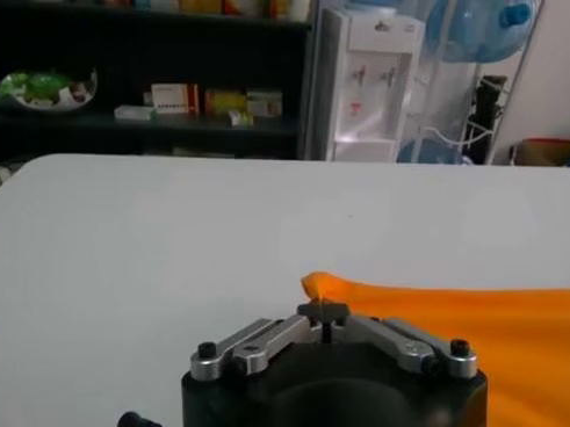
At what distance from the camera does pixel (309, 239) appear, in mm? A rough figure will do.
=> 332
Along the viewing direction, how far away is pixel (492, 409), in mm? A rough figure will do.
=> 204
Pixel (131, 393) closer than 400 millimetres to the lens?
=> Yes
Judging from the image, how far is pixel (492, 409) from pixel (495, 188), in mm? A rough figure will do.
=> 296
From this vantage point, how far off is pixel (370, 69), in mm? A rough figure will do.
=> 1315
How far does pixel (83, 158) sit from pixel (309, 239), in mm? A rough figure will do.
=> 284
